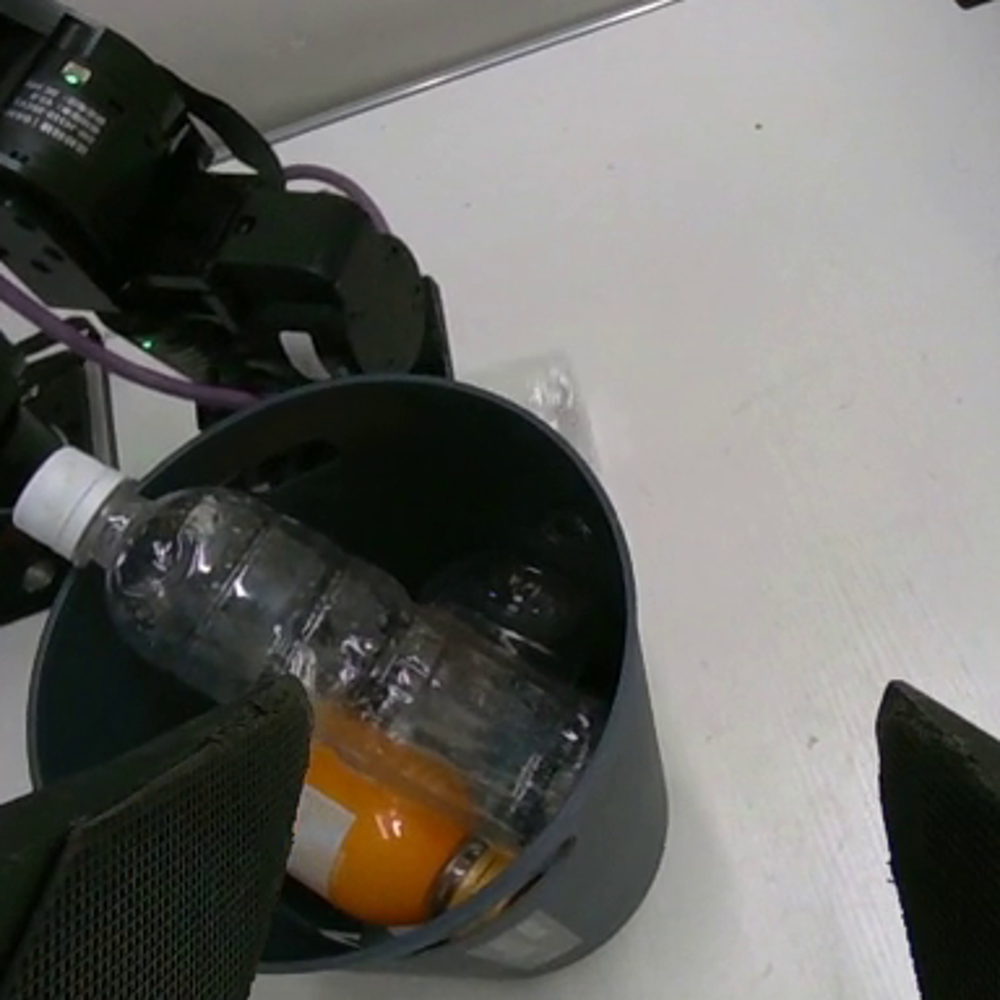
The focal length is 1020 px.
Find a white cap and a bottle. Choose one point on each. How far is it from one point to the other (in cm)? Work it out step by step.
White cap: at (69, 490), depth ≈ 31.9 cm
Bottle: at (457, 746), depth ≈ 33.4 cm
Gap across the image ≈ 14.6 cm
Depth gap = 33.4 - 31.9 = 1.5 cm
Straight-line distance = sqrt(gap across the image^2 + depth gap^2) = sqrt(14.6^2 + 1.5^2) = 14.7 cm
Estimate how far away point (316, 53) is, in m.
0.805
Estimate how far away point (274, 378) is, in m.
0.415
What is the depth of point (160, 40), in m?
0.761
